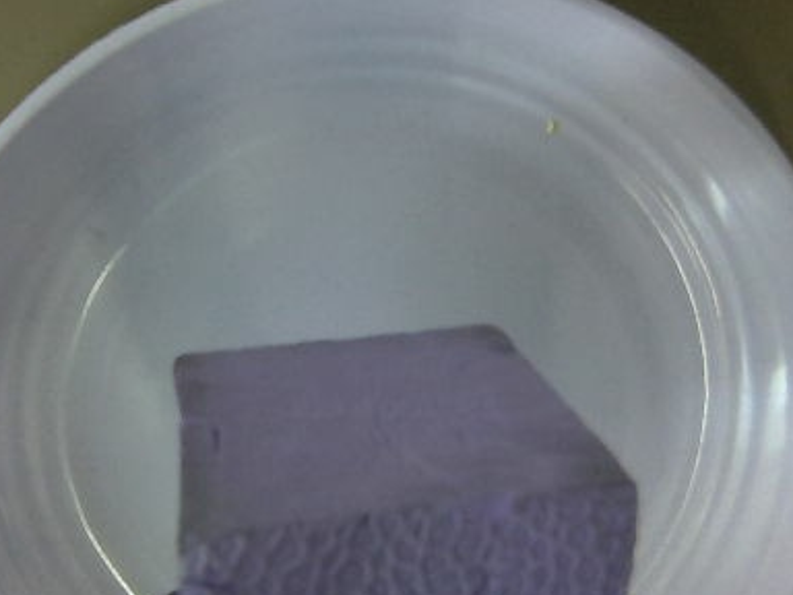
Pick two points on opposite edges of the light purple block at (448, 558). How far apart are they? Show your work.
Real size ≈ 5.6 cm
Endpoints: (184, 561), (630, 556)
Apparent size = √((630 - 184)² + (561 - 556)²) = 446 px
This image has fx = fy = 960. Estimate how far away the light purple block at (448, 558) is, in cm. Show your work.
Depth = focal length × real size / apparent size = 960 × 5.6 / 446 = 12.1 cm
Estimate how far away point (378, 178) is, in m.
0.201
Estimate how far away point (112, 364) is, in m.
0.207
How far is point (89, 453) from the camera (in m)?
0.212
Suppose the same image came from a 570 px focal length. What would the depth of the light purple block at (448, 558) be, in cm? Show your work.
Depth = focal length × real size / apparent size = 570 × 5.6 / 446 = 7.2 cm
